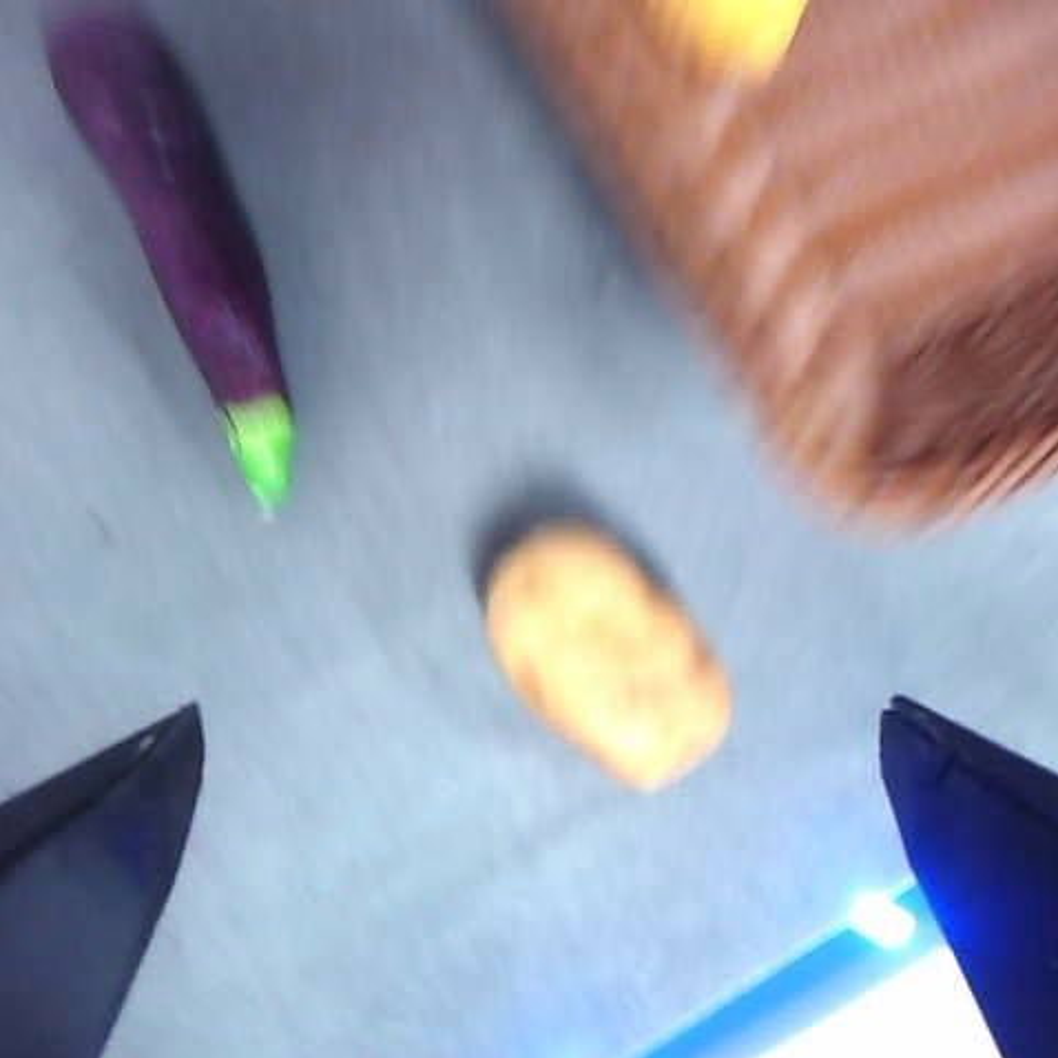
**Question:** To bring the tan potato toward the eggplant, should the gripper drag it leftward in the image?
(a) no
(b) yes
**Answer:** (b) yes

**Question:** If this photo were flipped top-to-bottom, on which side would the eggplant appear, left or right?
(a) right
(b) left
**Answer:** (b) left

